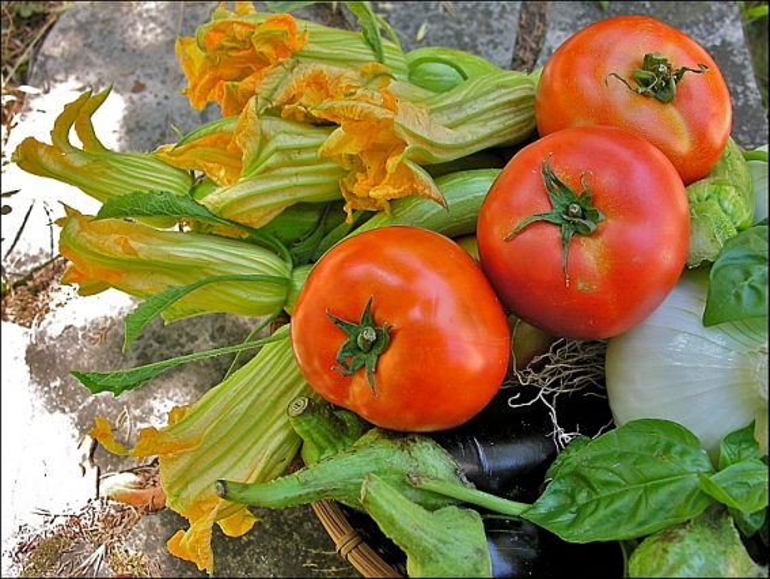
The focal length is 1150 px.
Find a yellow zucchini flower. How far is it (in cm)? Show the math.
Pixel: (398, 124)
Opposite edges: (260, 110), (534, 127)
Size in pixels = √((534 - 260)² + (127 - 110)²) = 275 px
True size ≈ 11.6 cm
Depth = focal length × true size / size in pixels = 1150 × 11.6 / 275 = 48.5 cm
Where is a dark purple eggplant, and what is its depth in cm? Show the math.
Pixel: (520, 438)
Opposite edges: (459, 465), (606, 400)
Size in pixels = √((606 - 459)² + (465 - 400)²) = 161 px
True size ≈ 6.4 cm
Depth = focal length × true size / size in pixels = 1150 × 6.4 / 161 = 45.7 cm
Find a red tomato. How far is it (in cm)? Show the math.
Pixel: (408, 324)
Opposite edges: (307, 277), (500, 383)
Size in pixels = √((500 - 307)² + (383 - 277)²) = 220 px
True size ≈ 8.1 cm
Depth = focal length × true size / size in pixels = 1150 × 8.1 / 220 = 42.3 cm
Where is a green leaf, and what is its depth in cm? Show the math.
Pixel: (151, 371)
Opposite edges: (83, 385), (279, 339)
Size in pixels = √((279 - 83)² + (385 - 339)²) = 201 px
True size ≈ 7.9 cm
Depth = focal length × true size / size in pixels = 1150 × 7.9 / 201 = 45.2 cm
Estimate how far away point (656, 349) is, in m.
0.444
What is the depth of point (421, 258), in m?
0.430
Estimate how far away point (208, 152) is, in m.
0.516
